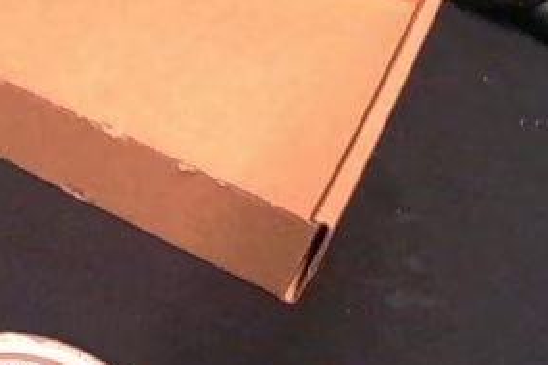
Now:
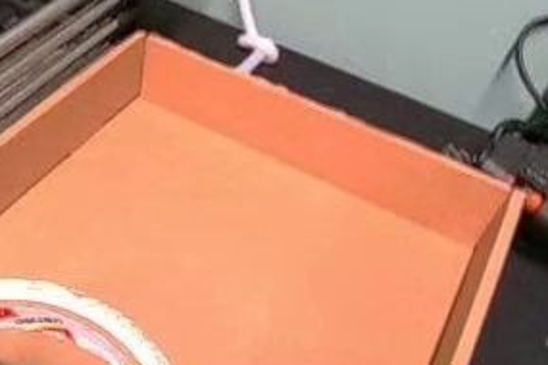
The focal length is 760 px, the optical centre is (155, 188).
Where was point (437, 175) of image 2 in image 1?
out of view
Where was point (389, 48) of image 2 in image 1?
out of view
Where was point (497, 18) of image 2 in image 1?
out of view
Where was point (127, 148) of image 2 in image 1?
out of view
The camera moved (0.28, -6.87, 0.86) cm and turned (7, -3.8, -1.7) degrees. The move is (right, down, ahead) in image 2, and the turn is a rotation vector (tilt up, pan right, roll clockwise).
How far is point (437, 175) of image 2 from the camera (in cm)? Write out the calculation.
Match in image 1: out of view, so can't triangulate
Estimated depth ≈ 34.5 cm
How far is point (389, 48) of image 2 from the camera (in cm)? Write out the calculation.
Match in image 1: out of view, so can't triangulate
Estimated depth ≈ 44.7 cm
